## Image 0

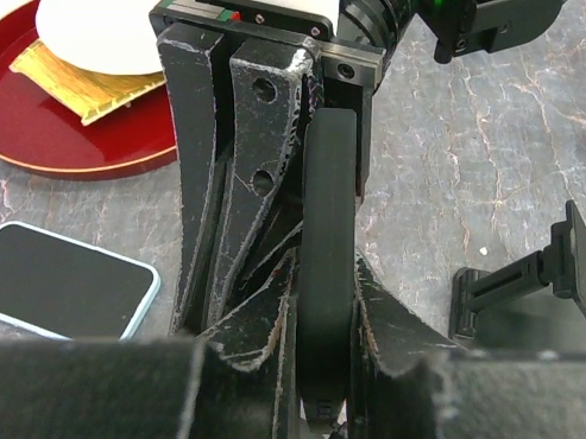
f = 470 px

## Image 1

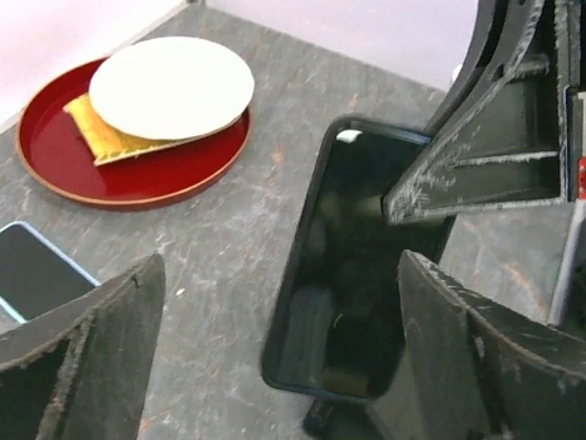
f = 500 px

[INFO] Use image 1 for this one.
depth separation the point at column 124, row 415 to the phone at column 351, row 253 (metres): 0.119
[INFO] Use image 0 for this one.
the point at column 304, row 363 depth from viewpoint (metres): 0.096
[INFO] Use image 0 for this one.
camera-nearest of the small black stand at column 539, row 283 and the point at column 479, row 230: small black stand at column 539, row 283
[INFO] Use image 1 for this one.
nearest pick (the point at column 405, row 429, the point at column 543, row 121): point at column 543, row 121
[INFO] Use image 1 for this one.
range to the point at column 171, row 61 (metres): 0.690
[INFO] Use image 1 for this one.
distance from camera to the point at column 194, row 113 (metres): 0.648
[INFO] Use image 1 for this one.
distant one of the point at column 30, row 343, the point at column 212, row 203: point at column 212, row 203
